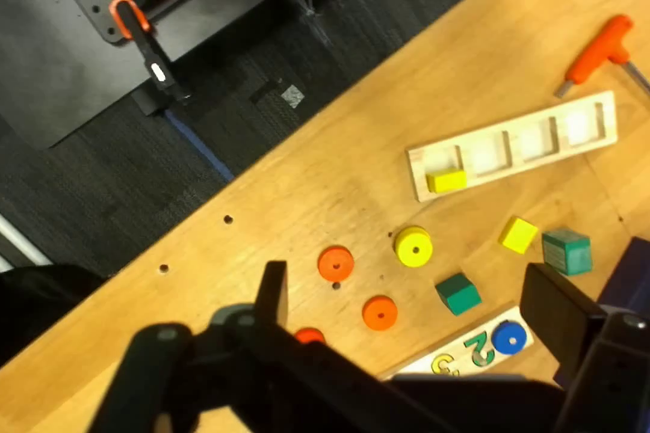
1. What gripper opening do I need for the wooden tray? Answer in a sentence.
The span of the wooden tray from edge to edge is 5.5 cm.
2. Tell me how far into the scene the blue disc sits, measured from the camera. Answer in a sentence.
The blue disc is at a depth of 48.2 cm.
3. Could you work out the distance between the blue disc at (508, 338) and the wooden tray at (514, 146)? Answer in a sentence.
The distance of the blue disc from the wooden tray is about 20.7 cm.
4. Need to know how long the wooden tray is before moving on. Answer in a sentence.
The maximum extent of the wooden tray is roughly 22.0 cm.
